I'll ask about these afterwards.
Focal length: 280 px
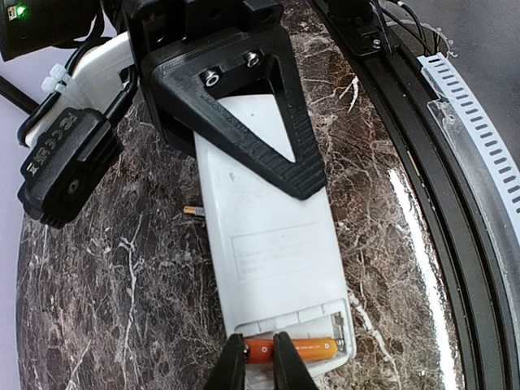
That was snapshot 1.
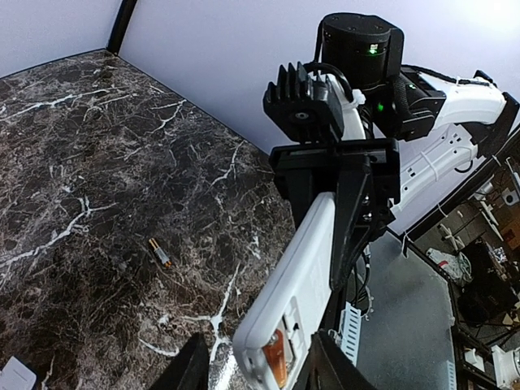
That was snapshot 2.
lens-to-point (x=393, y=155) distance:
17.9 centimeters.
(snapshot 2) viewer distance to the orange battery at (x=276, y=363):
10.4 centimeters.
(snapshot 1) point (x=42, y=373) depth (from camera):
31.5 centimeters.
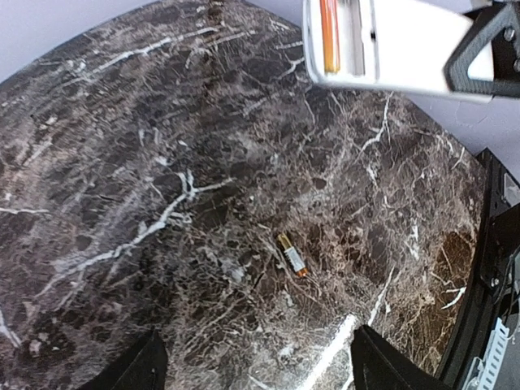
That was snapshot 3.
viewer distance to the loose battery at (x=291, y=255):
24.7 centimeters.
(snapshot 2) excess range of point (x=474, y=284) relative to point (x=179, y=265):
206.5 centimeters.
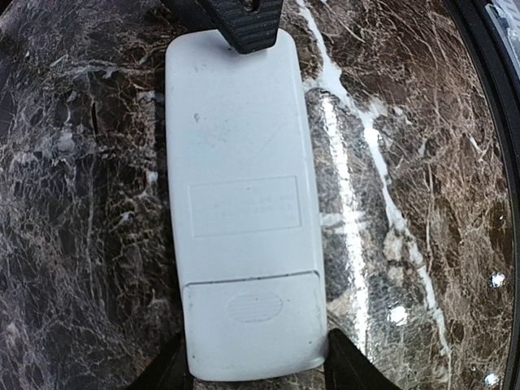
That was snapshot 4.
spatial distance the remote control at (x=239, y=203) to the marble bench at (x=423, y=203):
9.0 centimeters.
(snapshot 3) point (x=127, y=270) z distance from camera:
22.0 centimeters.
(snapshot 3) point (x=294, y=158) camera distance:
31.0 centimeters.
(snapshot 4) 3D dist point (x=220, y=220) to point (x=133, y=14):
12.5 centimeters.
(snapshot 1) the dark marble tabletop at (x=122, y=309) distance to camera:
30.3 centimeters.
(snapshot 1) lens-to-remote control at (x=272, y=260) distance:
10.7 centimeters.
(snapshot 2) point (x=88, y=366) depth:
20.9 centimeters.
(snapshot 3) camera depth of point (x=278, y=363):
20.7 centimeters.
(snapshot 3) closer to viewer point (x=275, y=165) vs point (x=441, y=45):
Point (x=441, y=45).
